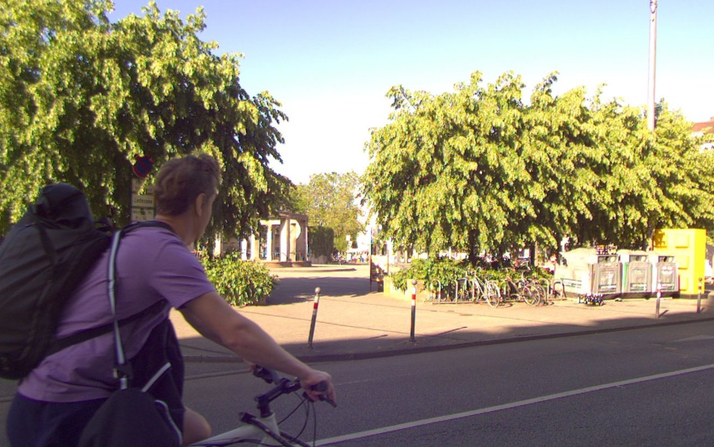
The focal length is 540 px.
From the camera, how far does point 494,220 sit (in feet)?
52.5

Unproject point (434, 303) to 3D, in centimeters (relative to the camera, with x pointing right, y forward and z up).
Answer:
(213, 1475, -212)

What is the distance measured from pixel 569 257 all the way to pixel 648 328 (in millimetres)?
6166

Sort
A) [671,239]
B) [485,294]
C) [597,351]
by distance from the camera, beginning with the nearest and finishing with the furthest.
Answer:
[597,351] → [485,294] → [671,239]

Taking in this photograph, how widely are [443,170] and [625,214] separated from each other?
25.4 feet

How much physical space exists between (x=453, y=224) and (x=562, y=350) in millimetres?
7658

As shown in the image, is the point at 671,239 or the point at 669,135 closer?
the point at 671,239

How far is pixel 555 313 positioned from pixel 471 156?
5.01m

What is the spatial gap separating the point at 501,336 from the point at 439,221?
6.05 m

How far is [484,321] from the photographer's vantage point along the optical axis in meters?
11.6

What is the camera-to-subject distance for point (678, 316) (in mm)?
13758

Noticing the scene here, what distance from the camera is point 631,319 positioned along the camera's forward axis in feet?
42.1

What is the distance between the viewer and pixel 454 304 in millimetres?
14572

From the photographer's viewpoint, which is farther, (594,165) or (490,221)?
(594,165)

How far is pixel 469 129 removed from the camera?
15.8 meters

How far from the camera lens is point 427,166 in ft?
53.8

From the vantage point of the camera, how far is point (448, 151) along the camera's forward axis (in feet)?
52.4

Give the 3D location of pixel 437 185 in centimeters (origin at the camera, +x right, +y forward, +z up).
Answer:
(230, 1550, 104)

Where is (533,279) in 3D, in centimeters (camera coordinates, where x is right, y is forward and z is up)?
(585, 1791, -179)

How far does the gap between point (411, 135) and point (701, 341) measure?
30.2 ft

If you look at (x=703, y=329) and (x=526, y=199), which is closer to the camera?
(x=703, y=329)

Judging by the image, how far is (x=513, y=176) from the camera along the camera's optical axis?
54.5ft

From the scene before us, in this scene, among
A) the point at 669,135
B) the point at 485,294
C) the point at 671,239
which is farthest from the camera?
the point at 669,135
